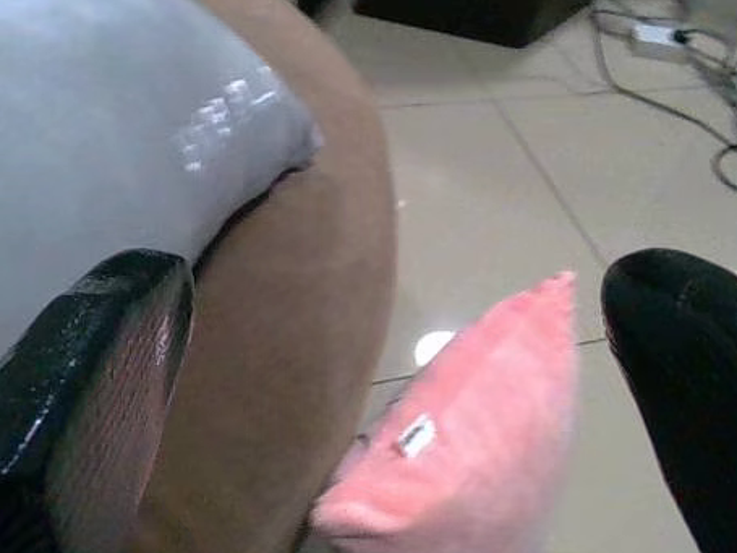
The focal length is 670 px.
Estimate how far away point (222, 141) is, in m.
0.36
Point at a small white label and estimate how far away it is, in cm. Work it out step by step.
Location: (417, 438)
Endpoints: (402, 452), (433, 421)
Size in the image = √((433 - 402)² + (452 - 421)²) = 44 px
Physical size ≈ 3.0 cm
Distance = focal length × physical size / size in the image = 670 × 3.0 / 44 = 45.7 cm
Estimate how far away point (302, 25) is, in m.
0.71
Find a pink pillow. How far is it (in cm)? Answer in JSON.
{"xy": [431, 516], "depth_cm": 40.8}
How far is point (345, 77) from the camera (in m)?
0.66
